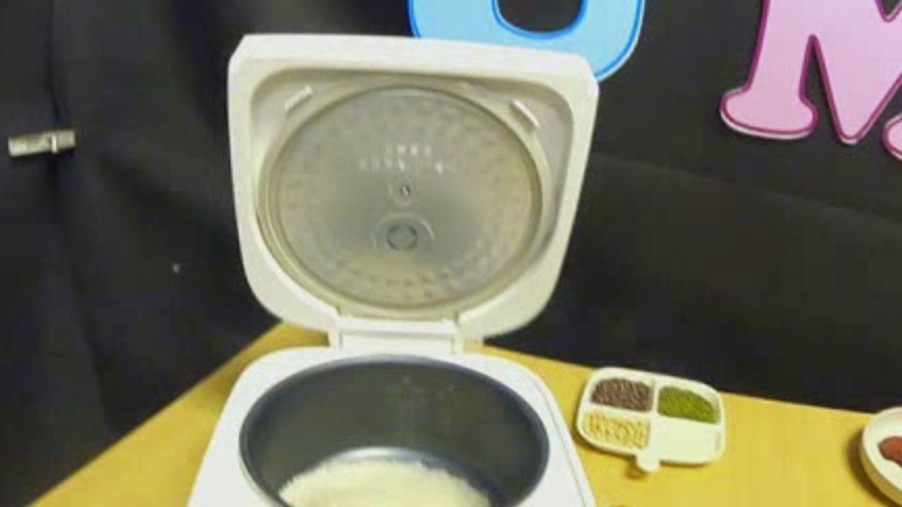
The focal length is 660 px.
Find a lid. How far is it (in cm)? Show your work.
Location: (412, 138)
Edge pixels: (233, 175), (575, 196)
Span in pixels = √((575 - 233)² + (196 - 175)²) = 343 px
Physical span ≈ 24.1 cm
Depth = focal length × physical span / span in pixels = 660 × 24.1 / 343 = 46.4 cm
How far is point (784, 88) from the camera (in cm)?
67.8
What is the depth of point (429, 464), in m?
0.511
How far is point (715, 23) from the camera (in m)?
0.683
